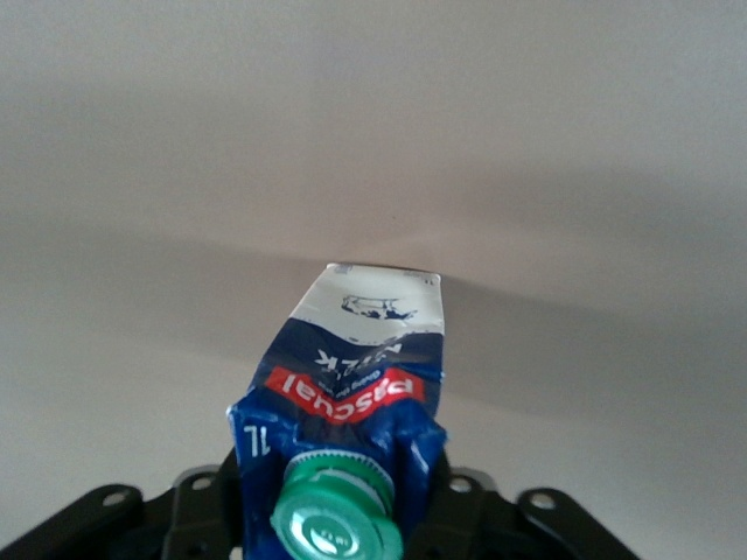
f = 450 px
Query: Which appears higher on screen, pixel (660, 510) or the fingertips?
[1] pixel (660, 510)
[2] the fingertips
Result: [2]
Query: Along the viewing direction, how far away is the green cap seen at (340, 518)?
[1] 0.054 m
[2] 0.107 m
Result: [2]
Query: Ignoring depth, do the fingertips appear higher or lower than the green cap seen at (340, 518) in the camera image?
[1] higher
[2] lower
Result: [1]
